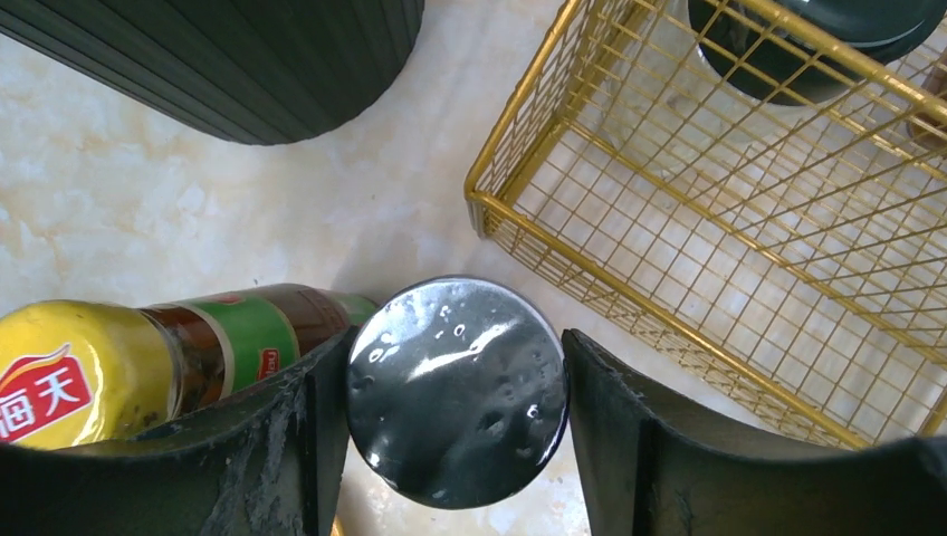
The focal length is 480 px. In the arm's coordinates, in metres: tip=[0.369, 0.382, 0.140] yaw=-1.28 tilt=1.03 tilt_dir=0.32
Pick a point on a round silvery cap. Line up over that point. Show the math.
Round silvery cap: at (458, 382)
Spot straight below the gripper: (461, 337)
Offset right in the image ~ 0.002 m
Offset up in the image ~ -0.011 m
Image right, in the arm's axes = (cos(yaw), sin(yaw)) = (cos(-1.28), sin(-1.28)) = (0.287, -0.958)
Image up, in the arm's axes = (-sin(yaw), cos(yaw)) = (0.958, 0.287)
Move = offset right * image right + offset up * image up = 0.002 * (0.287, -0.958) + (-0.011) * (0.958, 0.287) = (-0.010, -0.005) m
Goal = tip + move = (0.369, 0.382) + (-0.010, -0.005) = (0.359, 0.377) m
Length of the move = sqrt((-0.010)**2 + (-0.005)**2) = 0.011 m
Lined up before the move (within 0.02 m)? 0.011 < 0.02, so yes
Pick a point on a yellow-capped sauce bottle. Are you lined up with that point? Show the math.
Yellow-capped sauce bottle: at (109, 367)
Spot straight below the gripper: (461, 337)
Offset right in the image ~ -0.054 m
Offset up in the image ~ -0.007 m
Image right, in the arm's axes = (cos(yaw), sin(yaw)) = (cos(-1.28), sin(-1.28)) = (0.287, -0.958)
Image up, in the arm's axes = (-sin(yaw), cos(yaw)) = (0.958, 0.287)
Move = offset right * image right + offset up * image up = -0.054 * (0.287, -0.958) + (-0.007) * (0.958, 0.287) = (-0.022, 0.050) m
Goal = tip + move = (0.369, 0.382) + (-0.022, 0.050) = (0.347, 0.432) m
Length of the move = sqrt((-0.022)**2 + 0.050**2) = 0.055 m
Lined up (within 0.02 m)? 0.055 >= 0.02, so no
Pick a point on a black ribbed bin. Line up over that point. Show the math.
Black ribbed bin: at (261, 69)
Spot straight below the gripper: (461, 337)
Offset right in the image ~ -0.086 m
Offset up in the image ~ 0.111 m
Image right, in the arm's axes = (cos(yaw), sin(yaw)) = (cos(-1.28), sin(-1.28)) = (0.287, -0.958)
Image up, in the arm's axes = (-sin(yaw), cos(yaw)) = (0.958, 0.287)
Move = offset right * image right + offset up * image up = -0.086 * (0.287, -0.958) + 0.111 * (0.958, 0.287) = (0.082, 0.114) m
Goal = tip + move = (0.369, 0.382) + (0.082, 0.114) = (0.451, 0.496) m
Length of the move = sqrt(0.082**2 + 0.114**2) = 0.140 m
Lined up before the move (within 0.02 m)? 0.140 >= 0.02, so no
